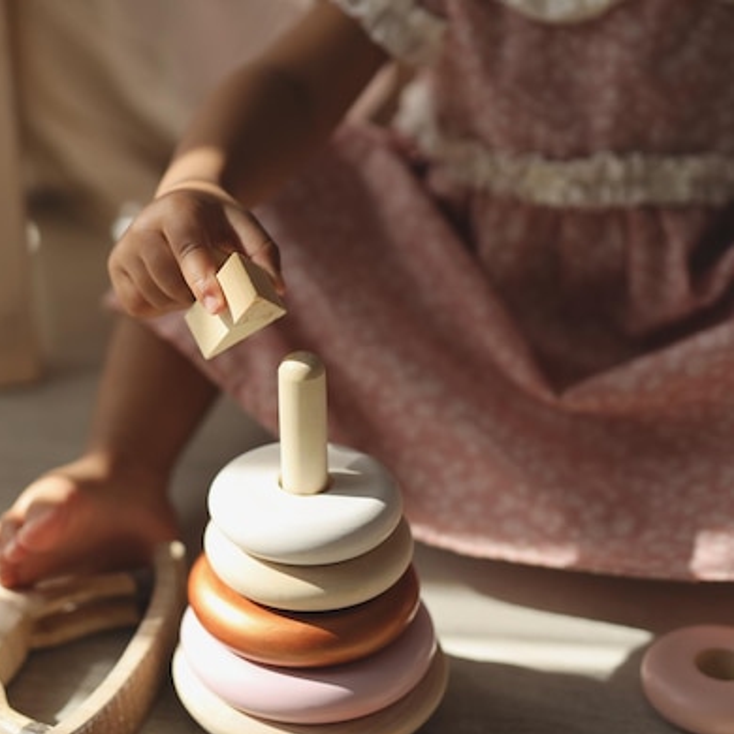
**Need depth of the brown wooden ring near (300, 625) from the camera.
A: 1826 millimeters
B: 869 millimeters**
B

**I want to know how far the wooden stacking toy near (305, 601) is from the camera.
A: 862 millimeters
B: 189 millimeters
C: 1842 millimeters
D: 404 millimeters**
A

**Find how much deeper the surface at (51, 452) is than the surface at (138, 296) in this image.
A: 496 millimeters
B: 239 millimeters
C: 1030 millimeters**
B

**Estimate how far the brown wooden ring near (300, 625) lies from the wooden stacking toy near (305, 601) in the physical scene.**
12 millimeters.

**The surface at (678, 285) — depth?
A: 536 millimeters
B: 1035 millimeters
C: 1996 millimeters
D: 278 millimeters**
B

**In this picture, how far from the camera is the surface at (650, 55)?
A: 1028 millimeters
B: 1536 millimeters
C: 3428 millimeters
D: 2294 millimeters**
A

